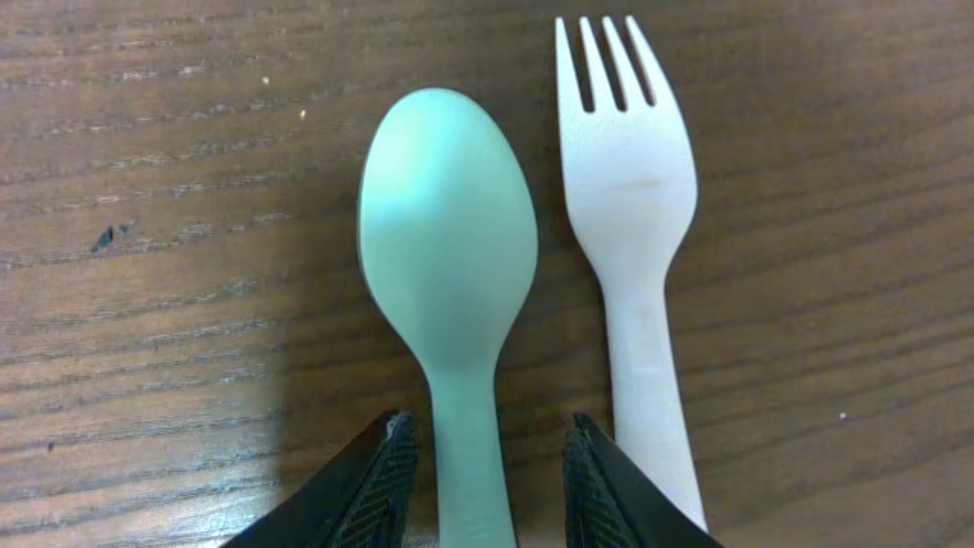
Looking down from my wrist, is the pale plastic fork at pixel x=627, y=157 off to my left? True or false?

False.

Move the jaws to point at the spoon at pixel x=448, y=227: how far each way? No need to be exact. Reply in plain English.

About 1 cm left and 4 cm up.

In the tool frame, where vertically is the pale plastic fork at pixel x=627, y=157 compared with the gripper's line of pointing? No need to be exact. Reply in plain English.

Estimate: 5 cm up.

